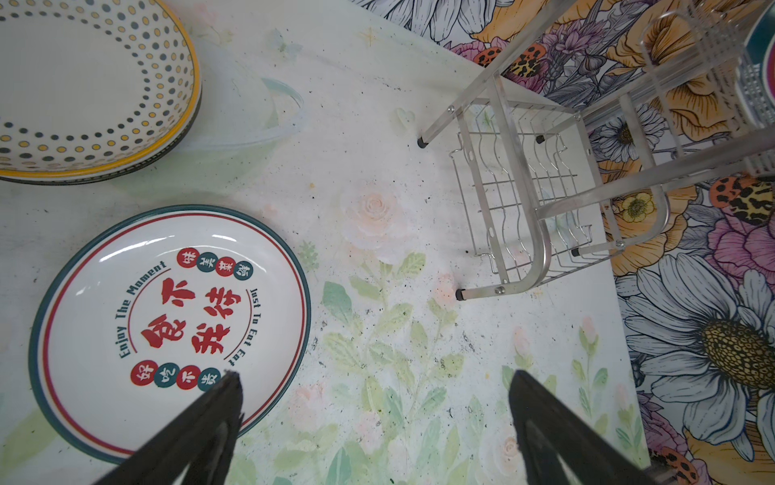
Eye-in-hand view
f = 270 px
**Question:** Which side of the frame, left or right, is free of the lettered plate located at 168,319?
**Answer:** right

**Question:** If this photo were flipped vertically, which side would the lettered plate located at 168,319 be on, left or right?
**Answer:** left

